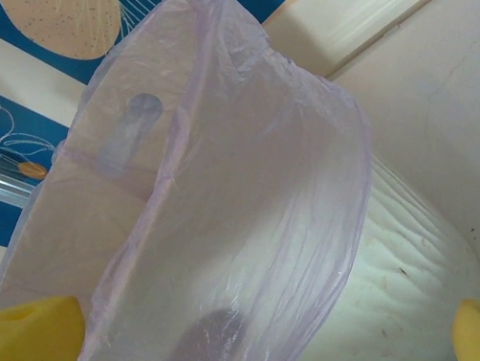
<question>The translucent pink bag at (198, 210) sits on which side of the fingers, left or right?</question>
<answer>left</answer>
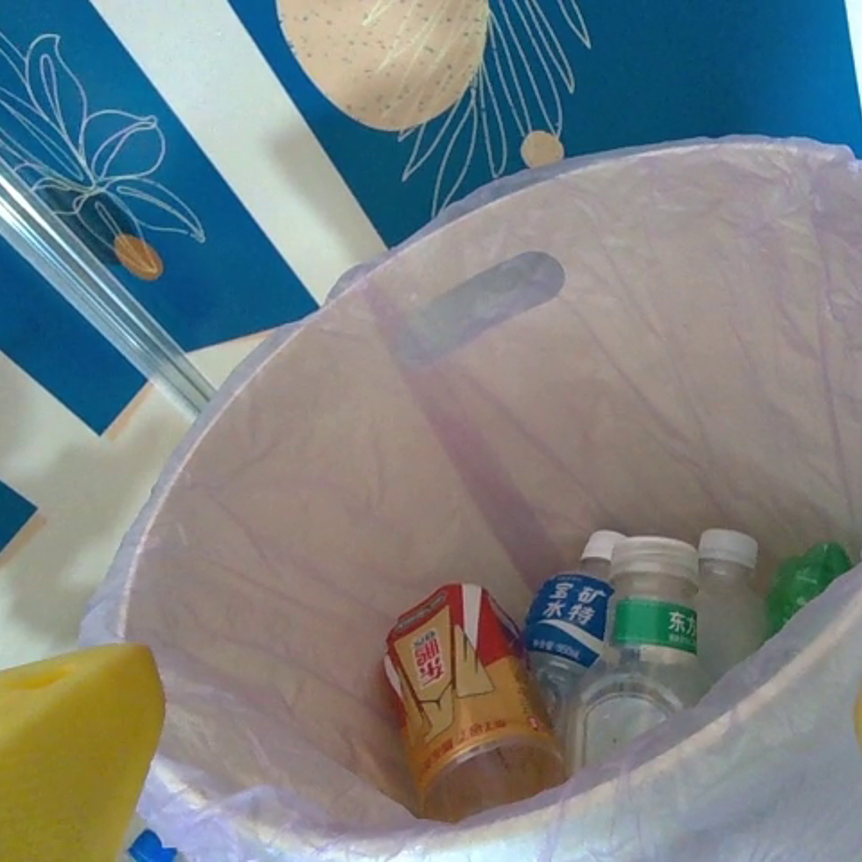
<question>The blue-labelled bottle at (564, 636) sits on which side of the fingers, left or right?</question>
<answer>right</answer>
